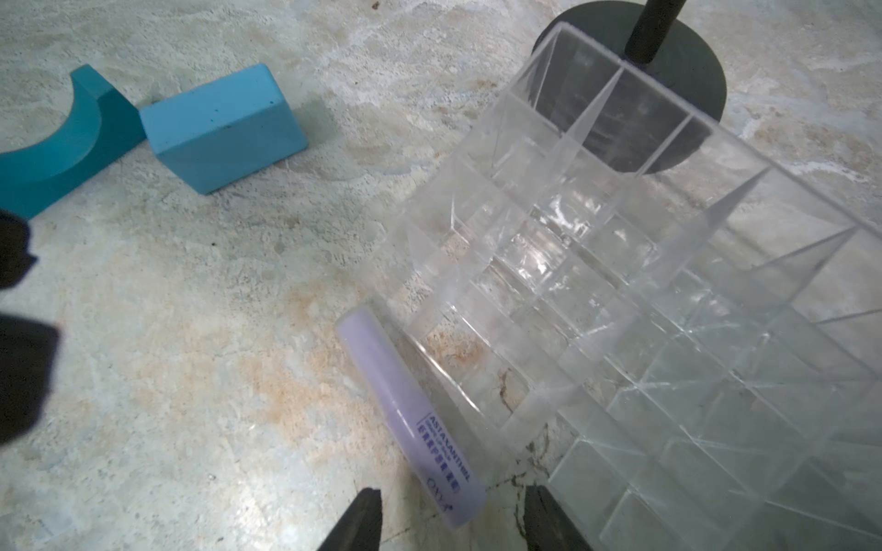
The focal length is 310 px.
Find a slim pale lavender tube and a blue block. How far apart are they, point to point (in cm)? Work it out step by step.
Slim pale lavender tube: at (436, 460), depth ≈ 11.5 cm
Blue block: at (224, 129), depth ≈ 12.4 cm
Gap in the image plane ≈ 14.7 cm
Depth gap = 12.4 - 11.5 = 0.9 cm
Straight-line distance = √(gap in the image plane² + depth gap²) = √(14.7² + 0.9²) = 14.7 cm
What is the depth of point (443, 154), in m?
0.148
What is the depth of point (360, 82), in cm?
15.5
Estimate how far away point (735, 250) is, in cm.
14.1
